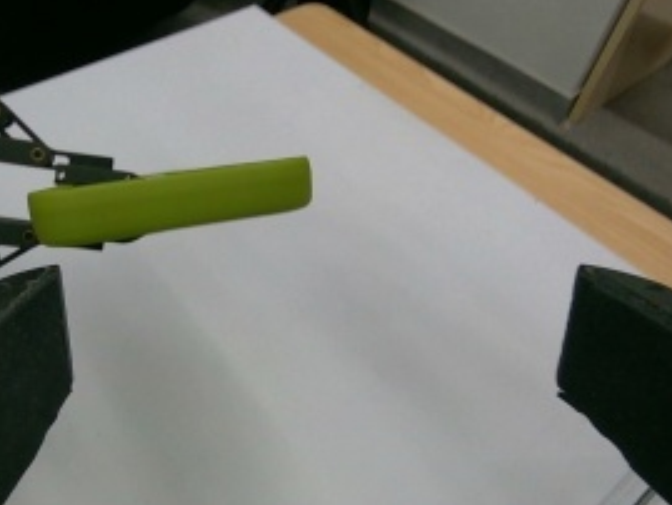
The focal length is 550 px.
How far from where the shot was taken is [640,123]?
1640mm

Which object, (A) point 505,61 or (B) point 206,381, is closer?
(B) point 206,381

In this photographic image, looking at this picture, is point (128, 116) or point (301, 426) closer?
point (301, 426)

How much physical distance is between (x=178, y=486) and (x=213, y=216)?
227mm

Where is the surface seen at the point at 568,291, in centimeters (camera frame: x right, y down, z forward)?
(16.8, 2.8, 42.3)

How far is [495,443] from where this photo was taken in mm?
342

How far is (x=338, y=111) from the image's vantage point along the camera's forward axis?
0.535m

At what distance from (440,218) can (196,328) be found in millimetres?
217

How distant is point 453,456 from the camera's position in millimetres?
333

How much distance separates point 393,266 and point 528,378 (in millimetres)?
119

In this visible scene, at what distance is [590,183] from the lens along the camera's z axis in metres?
0.528

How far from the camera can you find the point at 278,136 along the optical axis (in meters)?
0.503

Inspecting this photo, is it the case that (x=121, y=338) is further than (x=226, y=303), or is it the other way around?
(x=226, y=303)

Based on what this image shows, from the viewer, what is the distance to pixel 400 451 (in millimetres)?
331

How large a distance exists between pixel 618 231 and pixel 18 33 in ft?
3.968

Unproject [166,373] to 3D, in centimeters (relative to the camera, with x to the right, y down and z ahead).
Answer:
(-11.1, 7.9, 34.2)

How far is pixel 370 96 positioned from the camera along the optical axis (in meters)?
0.555

